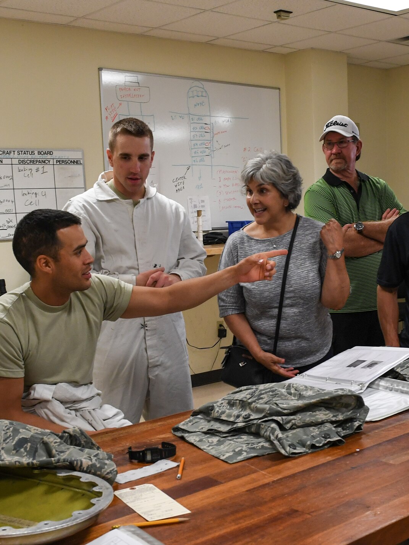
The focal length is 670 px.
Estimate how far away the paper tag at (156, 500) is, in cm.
127.6
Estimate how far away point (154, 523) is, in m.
1.192
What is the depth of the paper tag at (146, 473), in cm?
143.5
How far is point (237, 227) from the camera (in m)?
5.141
